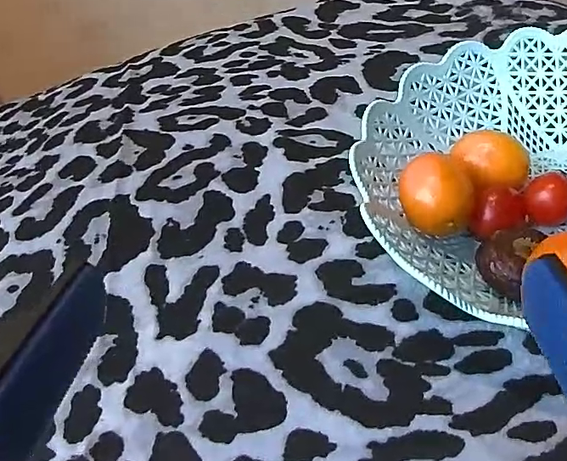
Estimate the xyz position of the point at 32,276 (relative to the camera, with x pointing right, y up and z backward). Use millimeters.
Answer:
(-165, -37, -320)

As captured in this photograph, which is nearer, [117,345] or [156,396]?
[156,396]

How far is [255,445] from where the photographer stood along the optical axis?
212 mm

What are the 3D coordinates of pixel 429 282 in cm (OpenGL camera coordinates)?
(5.1, -2.0, -18.1)

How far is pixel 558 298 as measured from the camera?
0.097 metres

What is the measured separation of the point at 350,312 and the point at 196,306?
8.2cm

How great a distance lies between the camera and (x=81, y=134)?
442 mm

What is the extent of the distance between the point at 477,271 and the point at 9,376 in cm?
19.9

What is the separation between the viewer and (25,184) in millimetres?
403

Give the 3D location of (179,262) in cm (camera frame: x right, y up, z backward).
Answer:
(-6.0, -2.0, -30.3)

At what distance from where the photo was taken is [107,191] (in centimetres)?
35.9

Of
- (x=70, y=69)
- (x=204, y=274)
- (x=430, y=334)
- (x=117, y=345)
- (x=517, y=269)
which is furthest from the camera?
(x=70, y=69)

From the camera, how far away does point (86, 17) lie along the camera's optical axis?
3.706 feet

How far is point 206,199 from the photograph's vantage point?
33.3cm

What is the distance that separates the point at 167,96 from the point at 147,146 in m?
0.082

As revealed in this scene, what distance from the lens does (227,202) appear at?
32.8 cm

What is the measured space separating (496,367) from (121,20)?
3.910 ft

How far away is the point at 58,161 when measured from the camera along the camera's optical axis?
1.372ft

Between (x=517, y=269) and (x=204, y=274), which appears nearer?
(x=517, y=269)

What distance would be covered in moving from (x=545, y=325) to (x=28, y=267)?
31.9cm

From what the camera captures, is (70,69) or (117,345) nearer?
(117,345)

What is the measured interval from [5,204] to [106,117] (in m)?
0.127

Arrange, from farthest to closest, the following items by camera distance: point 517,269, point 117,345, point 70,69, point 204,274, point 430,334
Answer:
point 70,69
point 204,274
point 117,345
point 430,334
point 517,269
